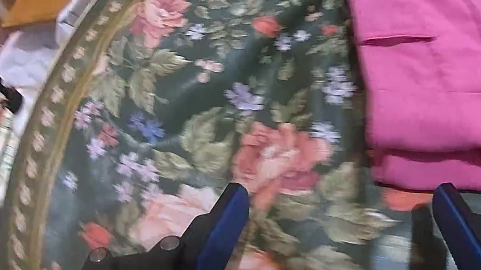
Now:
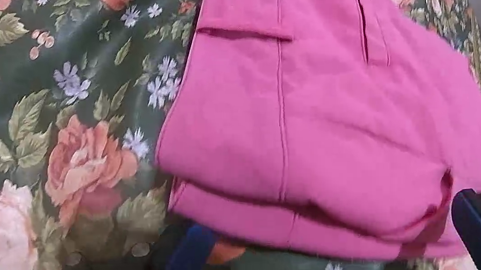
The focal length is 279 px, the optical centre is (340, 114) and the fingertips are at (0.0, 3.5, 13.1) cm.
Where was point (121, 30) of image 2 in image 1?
[278, 54]
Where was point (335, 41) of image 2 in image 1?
[463, 35]
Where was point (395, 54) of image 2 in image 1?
out of view
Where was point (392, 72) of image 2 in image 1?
out of view
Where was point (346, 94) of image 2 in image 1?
out of view
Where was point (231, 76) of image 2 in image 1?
[400, 72]
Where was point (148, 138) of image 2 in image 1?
[336, 127]
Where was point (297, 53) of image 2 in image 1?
[441, 48]
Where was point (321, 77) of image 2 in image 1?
[464, 63]
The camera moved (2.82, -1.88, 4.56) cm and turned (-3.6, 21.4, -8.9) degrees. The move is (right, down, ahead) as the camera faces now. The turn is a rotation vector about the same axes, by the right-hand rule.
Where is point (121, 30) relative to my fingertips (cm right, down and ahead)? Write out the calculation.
Same point in image 1: (278, 54)
Lens distortion: too large to triangulate
Depth ≈ 13.3 cm
Right of the camera ≈ -14.3 cm
Down from the camera ≈ -5.5 cm
From the fingertips = (right, down, depth) - fingertips = (-14.3, -5.5, 13.3) - (0.0, 3.5, 13.1) = (-14.3, -9.0, 0.2) cm
Would closing now pinch that exact spot? no
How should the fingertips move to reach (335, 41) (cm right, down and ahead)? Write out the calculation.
Same point in image 1: (463, 35)
Lens distortion: too large to triangulate
Depth ≈ 15.0 cm
Right of the camera = (x - centre x) × depth / focal length = (335 - 340) × 15.0 / 279 = -0.3 cm
Down from the camera = (y - centre y) × depth / focal length = (41 - 114) × 15.0 / 279 = -3.9 cm
From the fingertips = (right, down, depth) - fingertips = (-0.3, -3.9, 15.0) - (0.0, 3.5, 13.1) = (-0.3, -7.4, 1.9) cm
Would closing now pinch that exact spot? no
